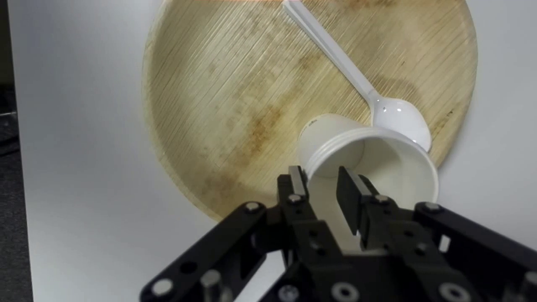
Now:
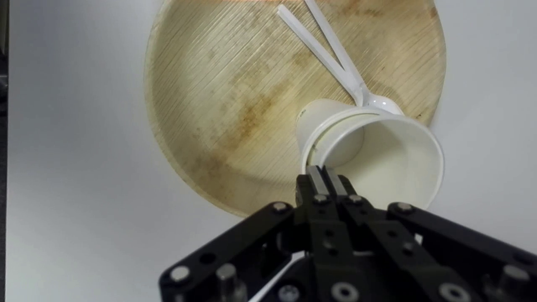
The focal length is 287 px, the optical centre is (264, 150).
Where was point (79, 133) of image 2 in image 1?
[89, 161]
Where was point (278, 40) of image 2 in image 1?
[282, 45]
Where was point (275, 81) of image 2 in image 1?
[283, 89]
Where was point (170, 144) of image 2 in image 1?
[176, 167]
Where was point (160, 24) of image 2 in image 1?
[153, 43]
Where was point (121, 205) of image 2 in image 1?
[137, 231]
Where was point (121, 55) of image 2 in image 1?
[122, 78]
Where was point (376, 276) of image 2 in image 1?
on the gripper
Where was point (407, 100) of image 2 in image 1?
[435, 95]
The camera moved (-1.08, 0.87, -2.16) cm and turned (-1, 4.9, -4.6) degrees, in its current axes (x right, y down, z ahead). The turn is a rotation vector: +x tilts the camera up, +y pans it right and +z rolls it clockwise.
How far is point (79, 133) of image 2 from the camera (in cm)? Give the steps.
In image 1: (89, 161)
Lens distortion: small
Without the rotation = (89, 161) rotated by (1, -4.9, 4.6) degrees = (53, 141)
Parallax in x = 53 − 79 = -26 px
Pixels from centre = 53 − 264 = -211 px
Depth = (focal length × move right − pixels from centre × move ahead) ÷ parallax = (287 × (-1.08) − (-211) × (-2.16)) ÷ (-26) = (-309.96 − 455.76) ÷ (-26) = -765.72 ÷ (-26) = 29.5 cm
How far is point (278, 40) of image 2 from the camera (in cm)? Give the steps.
In image 1: (282, 45)
Lens distortion: small
Without the rotation = (282, 45) rotated by (1, -4.9, 4.6) degrees = (266, 40)
Parallax in x = 266 − 278 = -12 px
Pixels from centre = 266 − 264 = 2 px
Depth = (focal length × move right − pixels from centre × move ahead) ÷ parallax = (287 × (-1.08) − 2 × (-2.16)) ÷ (-12) = (-309.96 − (-4.32)) ÷ (-12) = -305.64 ÷ (-12) = 25.5 cm
